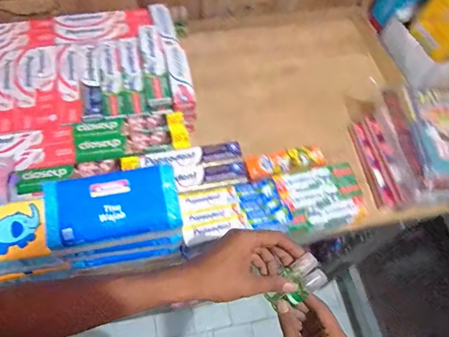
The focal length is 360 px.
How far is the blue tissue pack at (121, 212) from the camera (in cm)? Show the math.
Endpoints: (45, 218), (177, 196)
Real span ≈ 19.6 cm
Apparent span = √((177 − 45)² + (218 − 196)²) = 134 px
Distance from the camera = focal length × real span ÷ apparent span = 360 × 19.6 ÷ 134 = 52.7 cm
